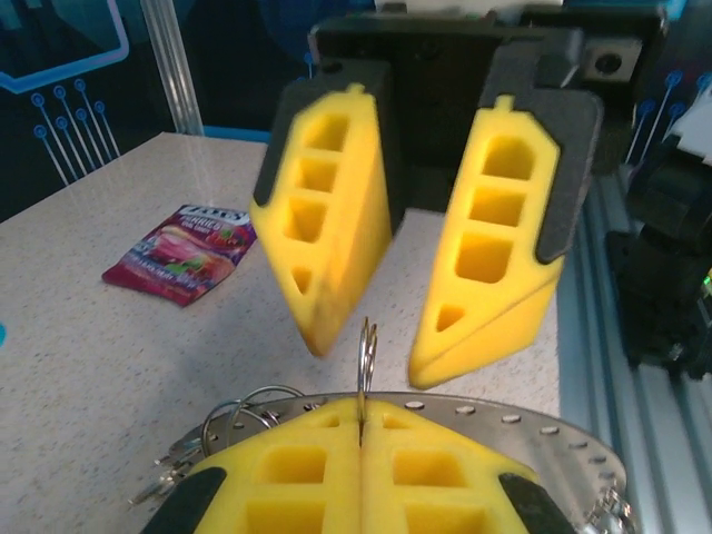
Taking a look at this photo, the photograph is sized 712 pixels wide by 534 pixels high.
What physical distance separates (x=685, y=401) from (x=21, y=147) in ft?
2.650

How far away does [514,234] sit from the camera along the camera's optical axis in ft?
0.292

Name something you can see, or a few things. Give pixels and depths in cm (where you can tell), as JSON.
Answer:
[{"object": "snack packet", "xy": [184, 249], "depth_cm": 47.0}, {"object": "keyring", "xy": [363, 348]}, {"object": "grey studded band", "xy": [523, 424]}]

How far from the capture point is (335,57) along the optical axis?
0.412ft

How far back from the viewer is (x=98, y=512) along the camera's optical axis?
0.928 feet

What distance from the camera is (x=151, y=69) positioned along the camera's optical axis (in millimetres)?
775

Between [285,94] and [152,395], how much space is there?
0.319 meters

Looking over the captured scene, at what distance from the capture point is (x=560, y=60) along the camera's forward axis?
0.322ft

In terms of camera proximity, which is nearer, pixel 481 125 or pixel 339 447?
pixel 339 447

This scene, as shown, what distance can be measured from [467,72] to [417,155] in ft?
0.111

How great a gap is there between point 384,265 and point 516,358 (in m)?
0.172

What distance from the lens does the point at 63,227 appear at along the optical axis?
0.565 meters

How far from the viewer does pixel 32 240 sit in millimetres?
544

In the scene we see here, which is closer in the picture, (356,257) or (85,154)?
(356,257)

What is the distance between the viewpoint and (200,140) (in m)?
0.789

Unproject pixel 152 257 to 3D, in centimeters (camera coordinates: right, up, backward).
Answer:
(-21.5, 0.9, -45.7)

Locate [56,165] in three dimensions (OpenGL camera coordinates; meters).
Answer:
(-0.449, 0.151, -0.641)

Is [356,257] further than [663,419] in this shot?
No
